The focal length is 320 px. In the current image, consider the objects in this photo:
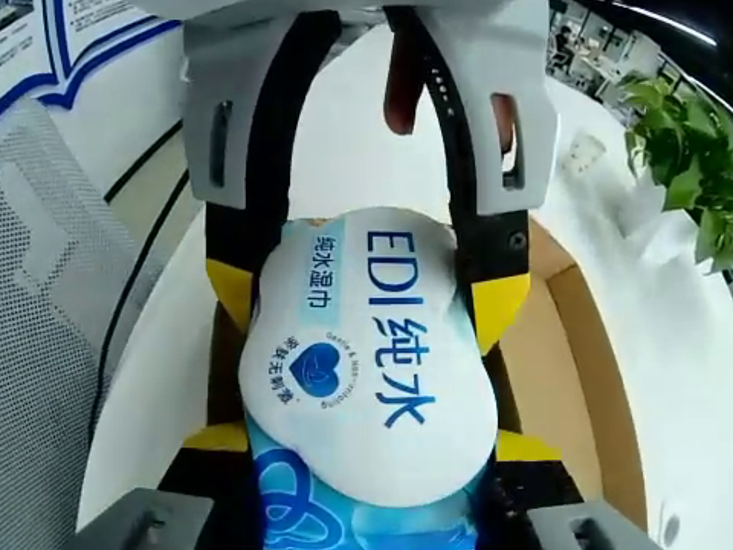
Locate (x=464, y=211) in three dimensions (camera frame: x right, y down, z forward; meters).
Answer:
(0.027, -0.017, 0.083)

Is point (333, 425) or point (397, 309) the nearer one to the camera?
point (333, 425)

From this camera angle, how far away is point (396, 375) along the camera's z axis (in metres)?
0.085

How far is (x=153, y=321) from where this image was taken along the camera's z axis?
0.750ft

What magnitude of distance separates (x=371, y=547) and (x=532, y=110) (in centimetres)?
12.1

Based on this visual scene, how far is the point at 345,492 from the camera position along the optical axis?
0.222 ft

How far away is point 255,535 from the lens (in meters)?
0.062

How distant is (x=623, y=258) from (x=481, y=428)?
493mm

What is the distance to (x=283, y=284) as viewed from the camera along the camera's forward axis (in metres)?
0.105

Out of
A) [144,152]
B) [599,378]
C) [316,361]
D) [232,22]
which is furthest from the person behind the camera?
[144,152]

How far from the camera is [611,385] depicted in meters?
0.209

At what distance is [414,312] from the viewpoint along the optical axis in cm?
9.9

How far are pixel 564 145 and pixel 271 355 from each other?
75.6 centimetres

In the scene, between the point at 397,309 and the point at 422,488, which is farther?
the point at 397,309

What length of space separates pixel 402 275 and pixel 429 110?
1.743 ft

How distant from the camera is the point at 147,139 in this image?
4.758 ft

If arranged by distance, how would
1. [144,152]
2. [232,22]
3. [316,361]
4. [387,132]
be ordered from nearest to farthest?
[232,22]
[316,361]
[387,132]
[144,152]

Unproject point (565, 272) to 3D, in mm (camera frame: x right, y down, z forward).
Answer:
(198, -3, 278)

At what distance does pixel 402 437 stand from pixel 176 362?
8.36 inches

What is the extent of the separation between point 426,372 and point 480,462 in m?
0.030

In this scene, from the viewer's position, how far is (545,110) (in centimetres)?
6.2

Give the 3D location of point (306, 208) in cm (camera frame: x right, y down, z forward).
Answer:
(-6.3, -7.0, 33.0)

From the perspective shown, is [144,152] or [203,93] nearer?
[203,93]
